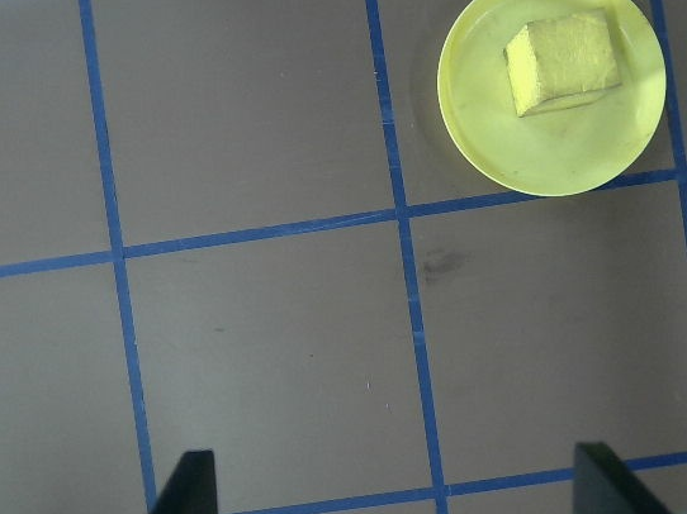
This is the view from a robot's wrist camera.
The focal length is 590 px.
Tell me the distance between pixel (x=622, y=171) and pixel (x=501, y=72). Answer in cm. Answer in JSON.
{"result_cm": 13.3}
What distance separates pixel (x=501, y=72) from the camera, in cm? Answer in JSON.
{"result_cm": 48.8}
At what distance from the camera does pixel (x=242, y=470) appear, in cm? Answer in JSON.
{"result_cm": 50.9}
